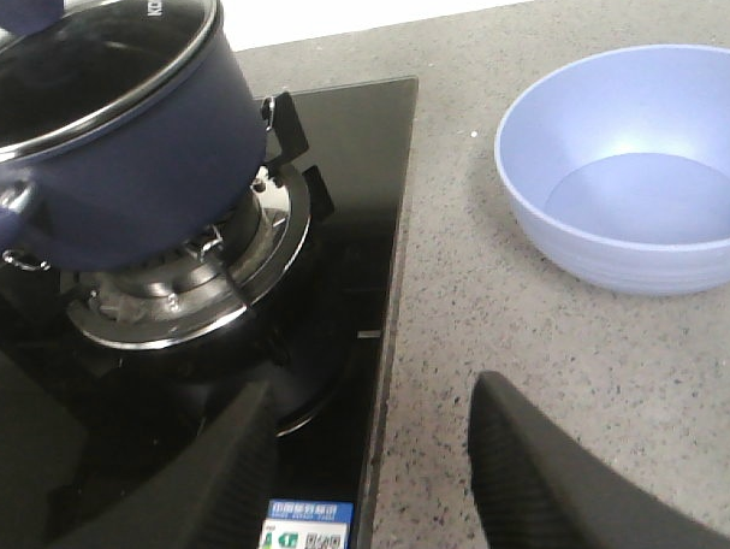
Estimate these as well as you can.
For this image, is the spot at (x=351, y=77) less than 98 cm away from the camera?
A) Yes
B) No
A
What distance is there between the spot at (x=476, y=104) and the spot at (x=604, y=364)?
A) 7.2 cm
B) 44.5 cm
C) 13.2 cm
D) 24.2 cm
D
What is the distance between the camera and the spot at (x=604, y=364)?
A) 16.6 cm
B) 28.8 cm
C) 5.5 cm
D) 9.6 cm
B
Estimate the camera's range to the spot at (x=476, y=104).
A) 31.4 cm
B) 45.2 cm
B
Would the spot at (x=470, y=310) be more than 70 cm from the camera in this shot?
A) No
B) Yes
A
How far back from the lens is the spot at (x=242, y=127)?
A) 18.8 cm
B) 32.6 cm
B
